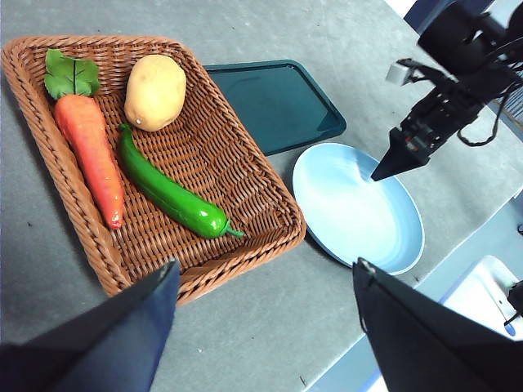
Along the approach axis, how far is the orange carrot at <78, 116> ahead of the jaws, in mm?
235 mm
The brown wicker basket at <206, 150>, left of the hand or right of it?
Left
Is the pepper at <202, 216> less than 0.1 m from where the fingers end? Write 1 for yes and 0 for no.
0
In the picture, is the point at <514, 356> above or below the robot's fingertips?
Below
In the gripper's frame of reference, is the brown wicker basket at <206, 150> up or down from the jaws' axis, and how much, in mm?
27 mm down
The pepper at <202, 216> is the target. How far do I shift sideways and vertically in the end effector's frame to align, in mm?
61 mm left, then 67 mm down
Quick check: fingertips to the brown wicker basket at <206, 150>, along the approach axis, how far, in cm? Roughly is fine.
30 cm
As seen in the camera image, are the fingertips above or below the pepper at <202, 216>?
Below
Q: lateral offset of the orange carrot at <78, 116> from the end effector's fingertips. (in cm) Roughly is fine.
17 cm left
